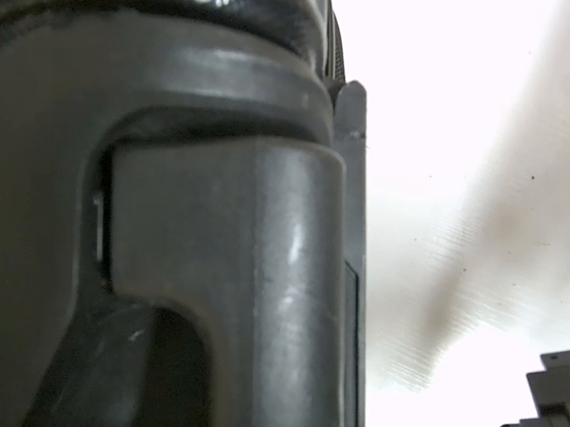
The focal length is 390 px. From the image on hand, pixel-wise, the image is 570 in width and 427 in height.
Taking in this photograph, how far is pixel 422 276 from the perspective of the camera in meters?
0.269

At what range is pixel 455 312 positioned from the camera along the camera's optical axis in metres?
0.267

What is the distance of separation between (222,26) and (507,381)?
0.954 feet

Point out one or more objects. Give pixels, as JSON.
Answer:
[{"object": "handle", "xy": [263, 273]}]

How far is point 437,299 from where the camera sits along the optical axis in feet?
0.879

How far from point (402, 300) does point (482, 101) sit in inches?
5.49

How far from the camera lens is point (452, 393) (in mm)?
264

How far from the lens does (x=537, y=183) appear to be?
27.1 centimetres

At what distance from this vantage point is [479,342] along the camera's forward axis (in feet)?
0.871

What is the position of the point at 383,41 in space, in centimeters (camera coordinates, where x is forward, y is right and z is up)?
(28.0, 6.9, 11.2)

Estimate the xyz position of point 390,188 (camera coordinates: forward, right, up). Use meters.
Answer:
(0.273, 0.072, 0.016)

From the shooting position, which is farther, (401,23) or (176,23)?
(401,23)

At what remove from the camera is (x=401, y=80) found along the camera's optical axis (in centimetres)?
27.7

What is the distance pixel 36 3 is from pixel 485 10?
30.1 centimetres

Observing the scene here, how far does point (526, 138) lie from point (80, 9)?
29.1 cm

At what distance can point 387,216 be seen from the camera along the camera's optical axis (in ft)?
0.892

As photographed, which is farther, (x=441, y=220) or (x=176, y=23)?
(x=441, y=220)
